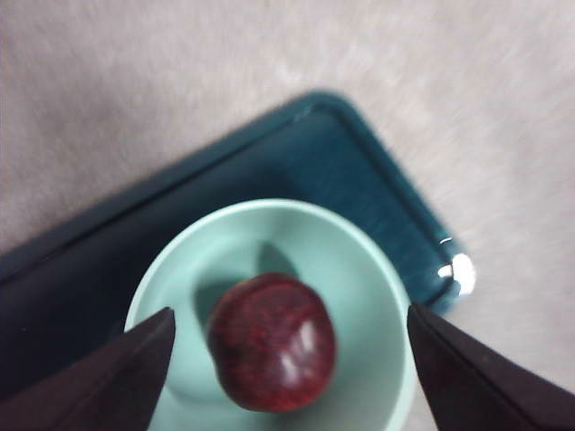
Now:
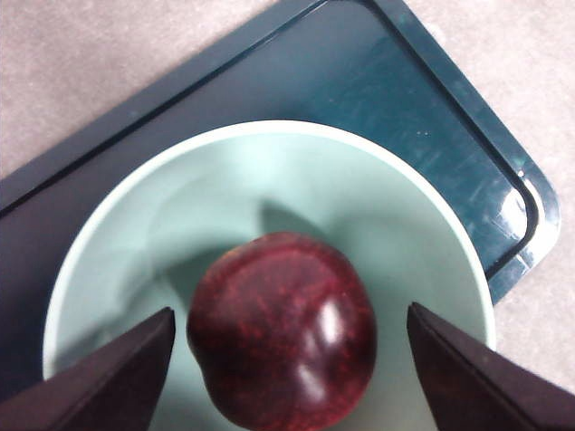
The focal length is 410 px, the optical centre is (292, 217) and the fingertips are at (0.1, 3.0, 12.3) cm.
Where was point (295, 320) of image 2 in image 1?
[286, 329]
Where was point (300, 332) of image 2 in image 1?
[289, 337]
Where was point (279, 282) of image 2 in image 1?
[277, 304]
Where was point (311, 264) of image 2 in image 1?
[298, 294]
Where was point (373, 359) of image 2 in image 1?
[335, 360]
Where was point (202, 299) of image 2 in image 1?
[223, 314]
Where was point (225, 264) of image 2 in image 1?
[241, 290]
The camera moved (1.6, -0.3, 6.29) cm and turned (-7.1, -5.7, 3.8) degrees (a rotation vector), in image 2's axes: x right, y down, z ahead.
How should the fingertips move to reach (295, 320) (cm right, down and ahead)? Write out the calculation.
Same point in image 1: (286, 329)
Lens distortion: small
Corrected for the turn = (286, 329) rotated by (7.1, 5.7, -3.8) degrees = (332, 275)
Disparity in y = 275 − 320 = -45 px
Pixels from centre = 275 − 217 = 58 px
Depth = (focal length × move down − pixels from centre × move ahead) ÷ disparity = (410 × (-0.3) − 58 × 6.29) ÷ (-45) = (-123 − 364.82) ÷ (-45) = -487.82 ÷ (-45) = 10.8 cm
Right of the camera = (x − centre x) × depth ÷ focal length = (295 − 292) × 10.8 ÷ 410 = 0.1 cm
Down from the camera = (y − centre y) × depth ÷ focal length = (320 − 217) × 10.8 ÷ 410 = 2.7 cm
Offset = (right, down, depth) − fingertips = (0.1, 2.7, 10.8) − (0.1, 3.0, 12.3) = (0.0, -0.3, -1.5) cm
Would closing now pinch that exact spot? yes
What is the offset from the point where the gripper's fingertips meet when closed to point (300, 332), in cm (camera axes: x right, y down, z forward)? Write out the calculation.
Same point in image 1: (289, 337)
Lens distortion: small
Corrected for the turn = (289, 337) rotated by (7.1, 5.7, -3.8) degrees = (336, 283)
Disparity in y = 283 − 332 = -49 px
Pixels from centre = 283 − 217 = 66 px
Depth = (focal length × move down − pixels from centre × move ahead) ÷ disparity = (410 × (-0.3) − 66 × 6.29) ÷ (-49) = (-123 − 415.14) ÷ (-49) = -538.14 ÷ (-49) = 11.0 cm
Right of the camera = (x − centre x) × depth ÷ focal length = (300 − 292) × 11.0 ÷ 410 = 0.2 cm
Down from the camera = (y − centre y) × depth ÷ focal length = (332 − 217) × 11.0 ÷ 410 = 3.1 cm
Offset = (right, down, depth) − fingertips = (0.2, 3.1, 11.0) − (0.1, 3.0, 12.3) = (0.1, 0.1, -1.3) cm
Would closing now pinch that exact spot? yes
